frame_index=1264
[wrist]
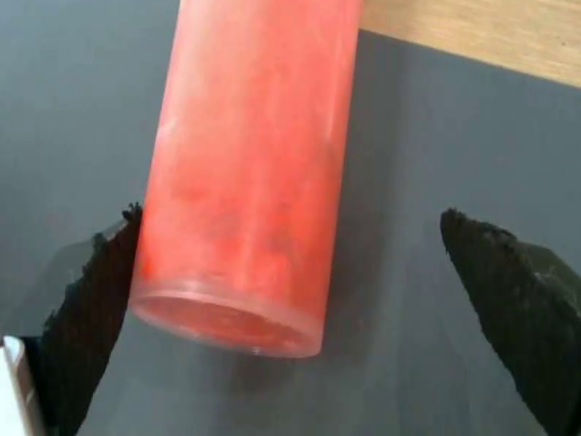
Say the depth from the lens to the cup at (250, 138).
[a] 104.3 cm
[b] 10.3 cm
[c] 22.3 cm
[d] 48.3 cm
b
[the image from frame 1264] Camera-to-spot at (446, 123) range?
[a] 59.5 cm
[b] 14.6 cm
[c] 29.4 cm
b
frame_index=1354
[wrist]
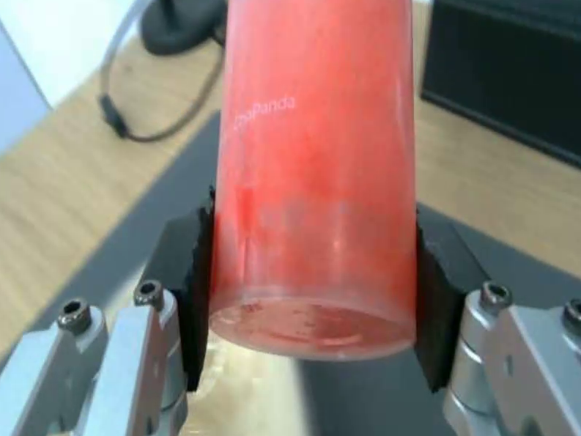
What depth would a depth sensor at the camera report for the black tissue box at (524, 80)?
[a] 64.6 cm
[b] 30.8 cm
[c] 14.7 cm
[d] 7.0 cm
b
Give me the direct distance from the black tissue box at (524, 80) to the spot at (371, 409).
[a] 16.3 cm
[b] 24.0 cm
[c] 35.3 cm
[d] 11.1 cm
b
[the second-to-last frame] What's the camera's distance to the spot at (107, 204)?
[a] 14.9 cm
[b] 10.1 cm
a
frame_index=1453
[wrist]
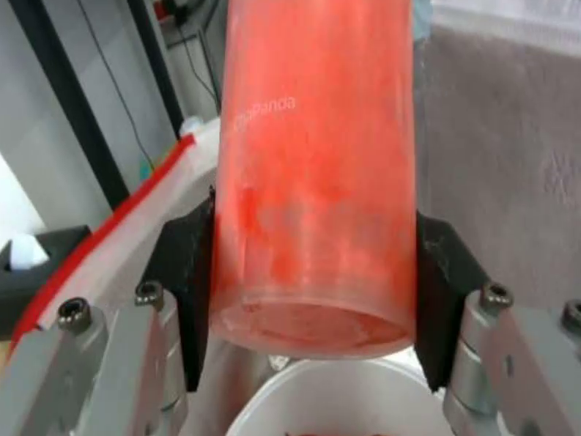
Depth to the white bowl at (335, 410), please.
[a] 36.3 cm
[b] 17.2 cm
a
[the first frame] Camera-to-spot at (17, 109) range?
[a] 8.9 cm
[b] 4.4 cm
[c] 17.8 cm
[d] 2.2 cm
c
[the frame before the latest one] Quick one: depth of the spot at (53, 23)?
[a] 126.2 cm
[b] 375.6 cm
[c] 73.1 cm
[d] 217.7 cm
c
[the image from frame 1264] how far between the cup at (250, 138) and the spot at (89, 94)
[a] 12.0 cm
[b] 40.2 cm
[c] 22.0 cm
a
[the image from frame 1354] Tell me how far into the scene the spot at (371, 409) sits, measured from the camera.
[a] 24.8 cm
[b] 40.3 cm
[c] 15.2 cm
a
